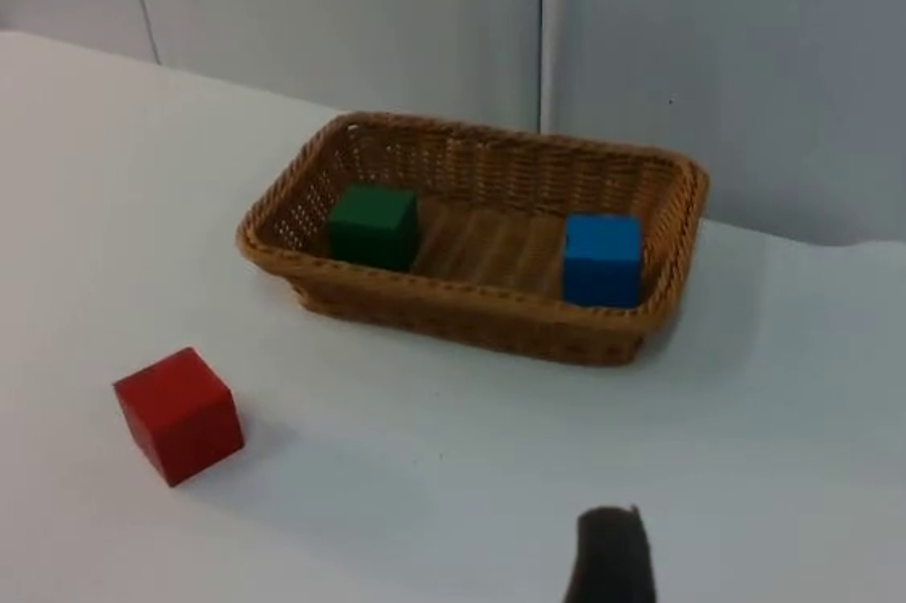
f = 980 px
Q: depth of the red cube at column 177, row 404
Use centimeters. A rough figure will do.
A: It's roughly 55 cm from the lens.
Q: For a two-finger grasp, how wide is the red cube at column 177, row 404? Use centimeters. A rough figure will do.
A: Roughly 6 cm.
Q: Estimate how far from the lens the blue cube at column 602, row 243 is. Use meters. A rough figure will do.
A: It's about 0.63 m away.
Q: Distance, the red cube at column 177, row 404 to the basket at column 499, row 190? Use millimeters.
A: It comes to 303 mm.
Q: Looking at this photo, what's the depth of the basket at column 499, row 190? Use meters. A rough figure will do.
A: Maybe 0.75 m.
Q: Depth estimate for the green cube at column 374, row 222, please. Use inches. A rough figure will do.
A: Maybe 26 in.
